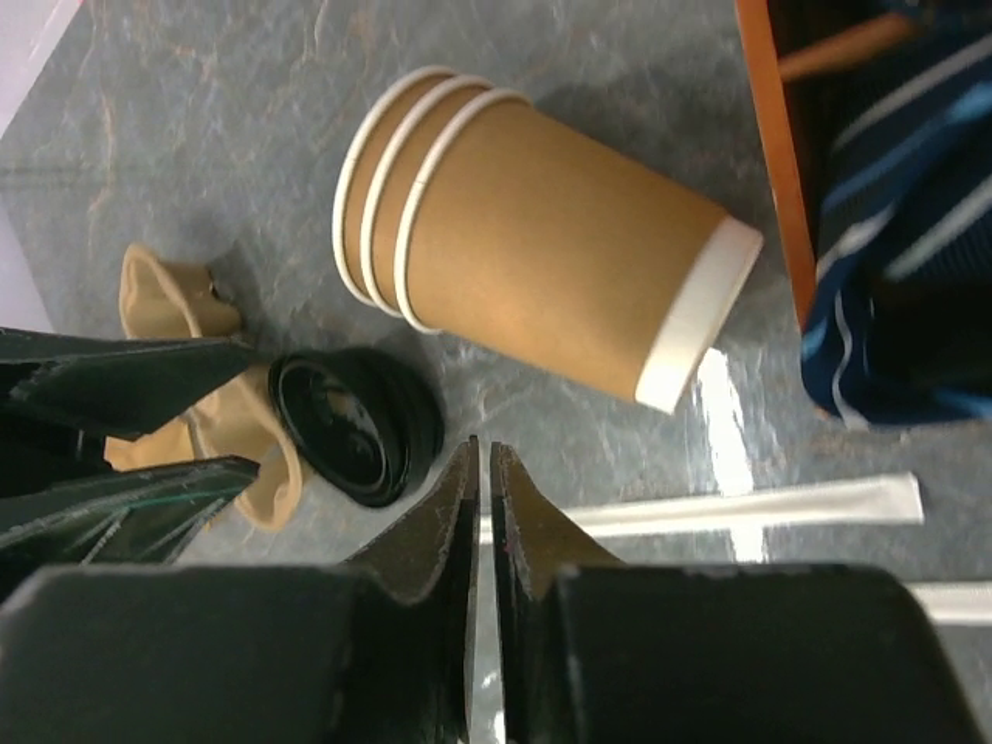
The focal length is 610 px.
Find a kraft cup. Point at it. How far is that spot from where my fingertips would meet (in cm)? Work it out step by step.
Where the fingertips would meet: pixel (485, 458), depth ≈ 14.9 cm
Kraft cup: pixel (543, 247), depth ≈ 16.9 cm
Ahead = object depth − fingertip depth = 16.9 − 14.9 = 2.0 cm
Right of the fingertips ≈ 1.6 cm
Down from the fingertips ≈ -5.6 cm
Distance = √(ahead² + right² + down²) = √(2.0² + 1.6² + (-5.6)²) = 6.2 cm
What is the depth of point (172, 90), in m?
0.394
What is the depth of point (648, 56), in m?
0.206
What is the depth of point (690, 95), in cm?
20.2
